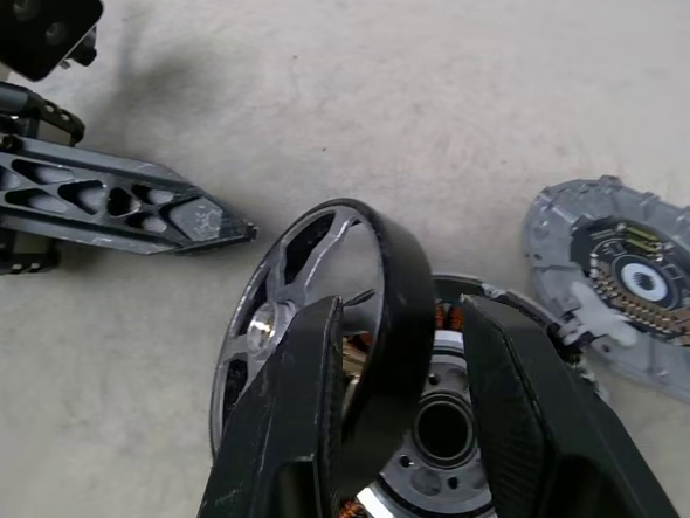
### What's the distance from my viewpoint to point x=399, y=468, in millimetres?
119 millimetres

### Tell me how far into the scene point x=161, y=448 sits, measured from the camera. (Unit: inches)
5.3 inches

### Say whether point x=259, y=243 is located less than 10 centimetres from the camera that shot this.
no

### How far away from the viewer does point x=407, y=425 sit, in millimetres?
98 millimetres

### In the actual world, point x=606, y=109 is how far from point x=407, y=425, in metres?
0.162 metres

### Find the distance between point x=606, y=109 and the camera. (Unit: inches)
7.4 inches

